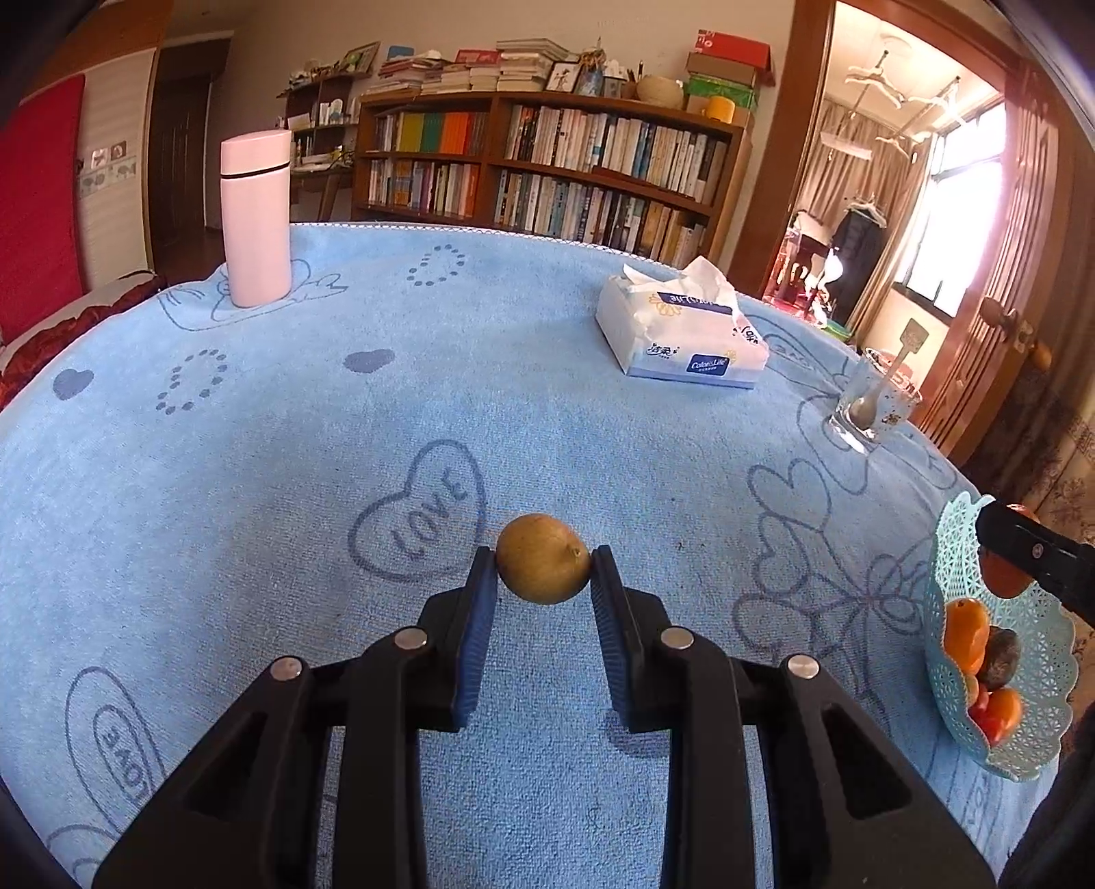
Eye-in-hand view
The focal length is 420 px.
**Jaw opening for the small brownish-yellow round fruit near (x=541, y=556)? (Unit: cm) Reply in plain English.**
The real width of the small brownish-yellow round fruit near (x=541, y=556) is roughly 2.7 cm.

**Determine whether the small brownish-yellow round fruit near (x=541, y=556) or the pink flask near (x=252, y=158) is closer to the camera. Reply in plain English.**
Checking the small brownish-yellow round fruit near (x=541, y=556) against the pink flask near (x=252, y=158), the one with less depth is the small brownish-yellow round fruit.

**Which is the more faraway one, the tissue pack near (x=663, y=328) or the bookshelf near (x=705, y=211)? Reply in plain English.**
Given the tissue pack near (x=663, y=328) and the bookshelf near (x=705, y=211), the farther one from the lens is the bookshelf.

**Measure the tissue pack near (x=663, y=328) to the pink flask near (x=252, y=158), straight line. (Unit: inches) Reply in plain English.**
Taking depth into account, the tissue pack near (x=663, y=328) and the pink flask near (x=252, y=158) are 13.8 in apart.

